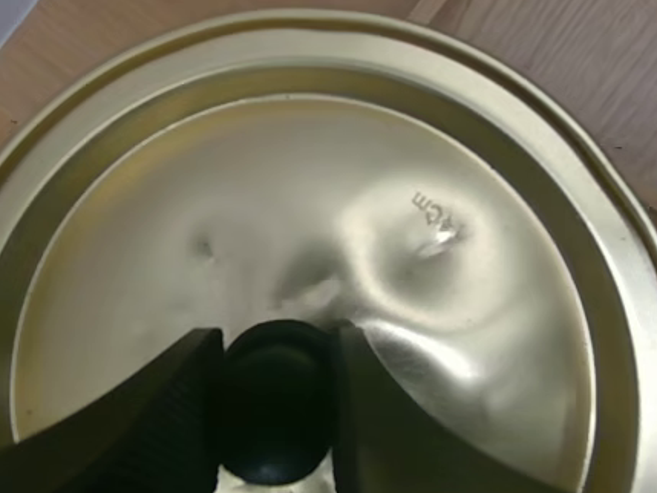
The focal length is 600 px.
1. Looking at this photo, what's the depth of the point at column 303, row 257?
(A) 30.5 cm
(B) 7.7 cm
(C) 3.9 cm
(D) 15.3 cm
(D)
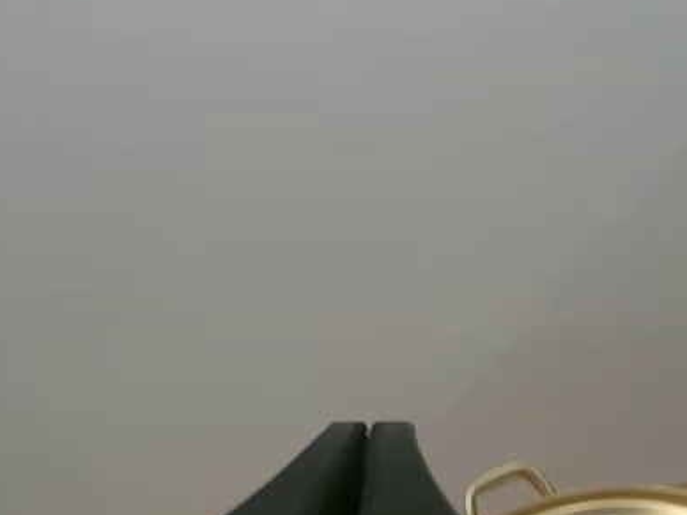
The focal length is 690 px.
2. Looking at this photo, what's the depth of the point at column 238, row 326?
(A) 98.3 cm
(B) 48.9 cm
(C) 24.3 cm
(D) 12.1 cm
(B)
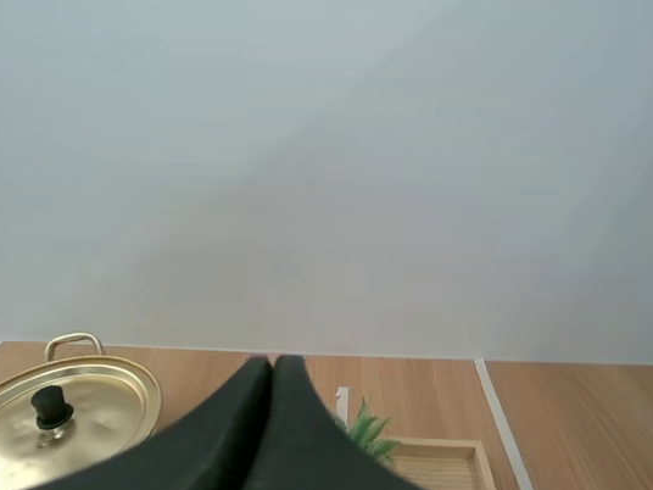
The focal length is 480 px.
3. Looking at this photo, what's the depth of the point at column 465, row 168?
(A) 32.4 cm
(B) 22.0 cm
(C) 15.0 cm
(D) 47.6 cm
(D)
